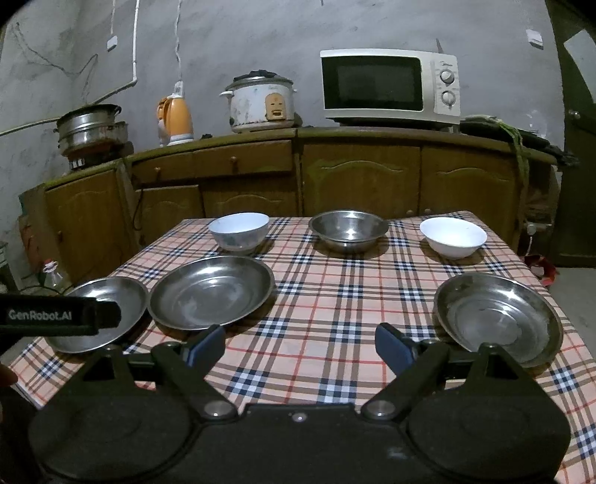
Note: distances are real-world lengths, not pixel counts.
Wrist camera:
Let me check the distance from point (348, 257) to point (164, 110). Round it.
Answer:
Somewhere around 96 cm.
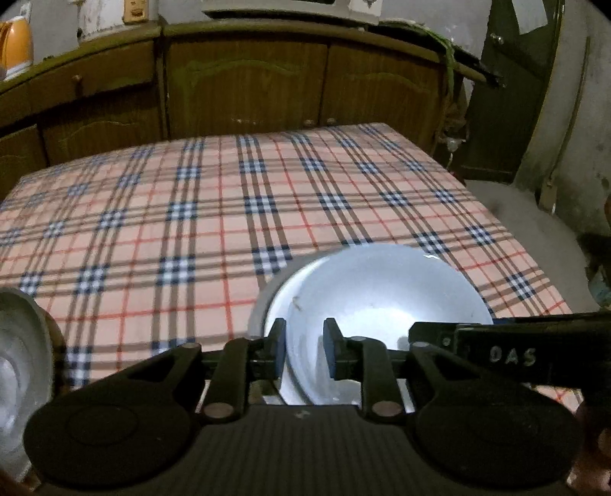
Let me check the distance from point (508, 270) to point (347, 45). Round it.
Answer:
Somewhere around 58 cm.
